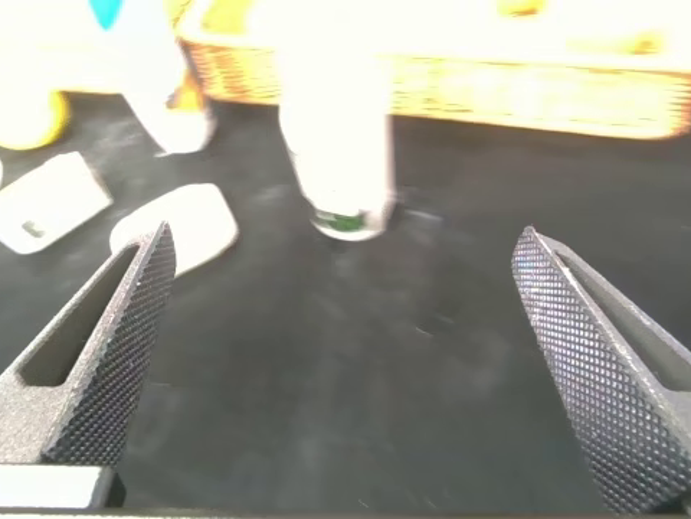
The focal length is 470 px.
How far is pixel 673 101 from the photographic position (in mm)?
330

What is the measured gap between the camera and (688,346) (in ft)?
0.917

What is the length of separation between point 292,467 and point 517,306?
0.564 ft

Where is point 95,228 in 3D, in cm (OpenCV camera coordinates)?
(-21.8, -2.7, 39.1)

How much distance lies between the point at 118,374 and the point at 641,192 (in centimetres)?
35.5

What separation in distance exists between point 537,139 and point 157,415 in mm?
344

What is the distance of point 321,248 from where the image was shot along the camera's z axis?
0.348 meters

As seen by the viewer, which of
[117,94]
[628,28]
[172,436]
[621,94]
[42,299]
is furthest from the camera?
[117,94]

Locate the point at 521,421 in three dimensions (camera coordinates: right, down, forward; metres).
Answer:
(0.100, 0.092, 0.272)

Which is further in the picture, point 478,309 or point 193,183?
point 193,183

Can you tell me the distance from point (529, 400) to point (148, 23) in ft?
1.157

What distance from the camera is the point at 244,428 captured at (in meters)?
0.292

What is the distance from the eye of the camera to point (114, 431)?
0.089m

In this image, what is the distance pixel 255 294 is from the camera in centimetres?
33.8

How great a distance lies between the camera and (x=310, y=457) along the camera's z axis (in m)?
0.278

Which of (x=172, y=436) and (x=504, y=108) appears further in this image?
(x=504, y=108)

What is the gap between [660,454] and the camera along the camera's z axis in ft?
0.263

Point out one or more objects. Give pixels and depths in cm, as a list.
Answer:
- milk bottle [336, 130]: 26.0 cm
